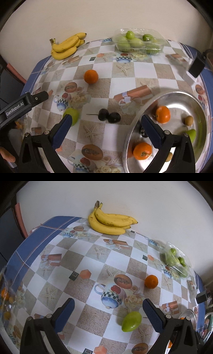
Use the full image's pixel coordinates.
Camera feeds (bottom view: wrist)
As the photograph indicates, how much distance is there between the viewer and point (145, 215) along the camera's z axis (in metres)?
0.274

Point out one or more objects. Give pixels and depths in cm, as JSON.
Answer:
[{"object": "loose green fruit", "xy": [131, 321], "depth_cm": 14.5}, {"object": "single orange", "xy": [151, 281], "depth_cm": 20.1}]

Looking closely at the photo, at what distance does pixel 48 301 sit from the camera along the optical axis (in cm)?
16.5

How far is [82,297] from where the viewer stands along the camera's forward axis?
0.615 ft

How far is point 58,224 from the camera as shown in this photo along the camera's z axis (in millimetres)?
324

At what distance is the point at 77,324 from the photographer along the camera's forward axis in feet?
0.510

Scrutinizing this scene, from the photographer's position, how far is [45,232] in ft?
0.945

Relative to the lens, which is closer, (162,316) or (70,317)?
(162,316)

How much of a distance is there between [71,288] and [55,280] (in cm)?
5.8

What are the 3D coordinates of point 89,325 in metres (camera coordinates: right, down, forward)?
(-0.042, 0.117, 0.160)

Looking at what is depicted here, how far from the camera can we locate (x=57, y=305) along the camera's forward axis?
0.547 feet

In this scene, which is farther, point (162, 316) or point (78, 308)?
point (78, 308)

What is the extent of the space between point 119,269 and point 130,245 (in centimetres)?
12.9

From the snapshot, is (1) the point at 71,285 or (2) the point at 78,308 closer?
(2) the point at 78,308

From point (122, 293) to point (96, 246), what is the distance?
177 millimetres

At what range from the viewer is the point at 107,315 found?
6.98 inches

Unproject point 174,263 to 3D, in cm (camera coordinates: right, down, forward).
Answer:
(26.9, -4.3, 24.4)

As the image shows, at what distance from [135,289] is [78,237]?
276 mm
